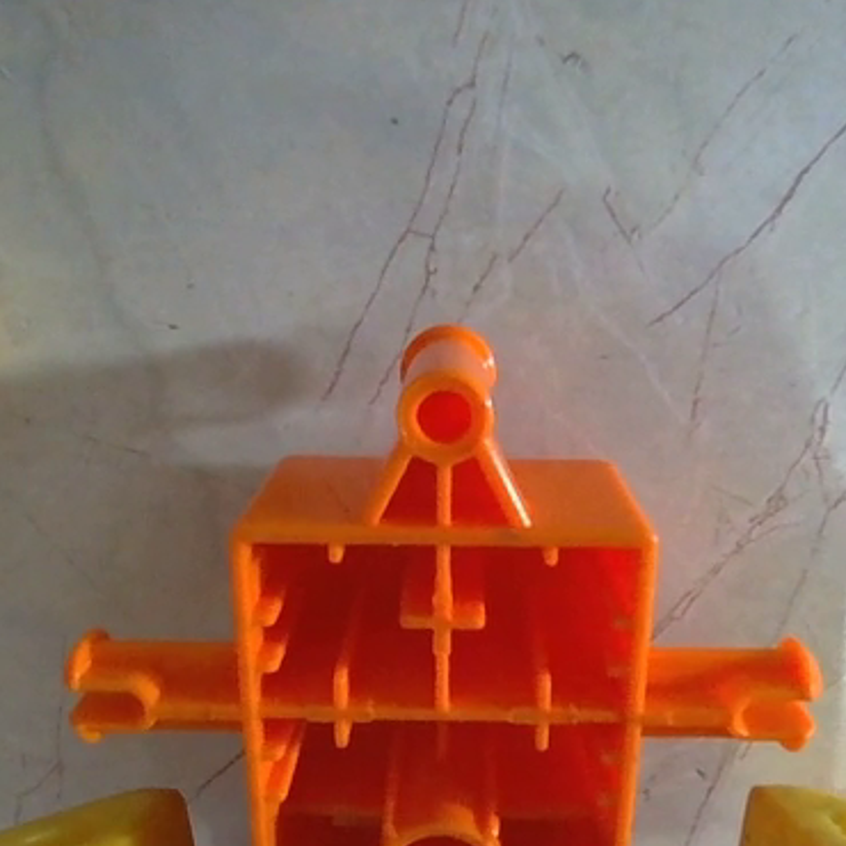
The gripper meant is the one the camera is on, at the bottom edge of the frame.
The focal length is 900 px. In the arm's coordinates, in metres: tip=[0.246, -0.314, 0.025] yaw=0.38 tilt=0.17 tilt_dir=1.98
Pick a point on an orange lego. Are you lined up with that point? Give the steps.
Orange lego: at (444, 634)
Where the gripper would land: (465, 839)
Error right in the picture ≈ -0.002 m
Error up in the picture ≈ 0.031 m
Picture right, in the arm's axes = (cos(yaw), sin(yaw)) = (cos(0.38), sin(0.38)) = (0.929, 0.371)
Picture up, in the arm's axes = (-sin(yaw), cos(yaw)) = (-0.371, 0.929)
Move = error right * picture right + error up * picture up = -0.002 * (0.929, 0.371) + 0.031 * (-0.371, 0.929) = (-0.013, 0.028) m
Target = tip + move = (0.246, -0.314) + (-0.013, 0.028) = (0.233, -0.286) m
Length of the move = sqrt((-0.013)^2 + 0.028^2) = 0.031 m
Lined up (within 0.02 m)? 0.031 >= 0.02, so no
